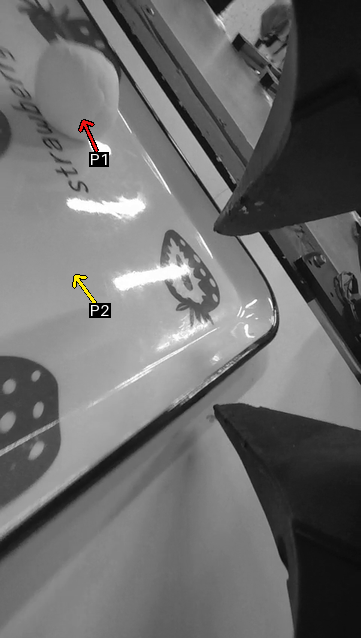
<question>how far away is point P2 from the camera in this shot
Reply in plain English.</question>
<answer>That's 150 millimeters.</answer>
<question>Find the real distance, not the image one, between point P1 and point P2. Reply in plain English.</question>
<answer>Just about 98 millimeters.</answer>
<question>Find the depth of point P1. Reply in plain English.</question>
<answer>Roughly 183 millimeters from the viewpoint.</answer>
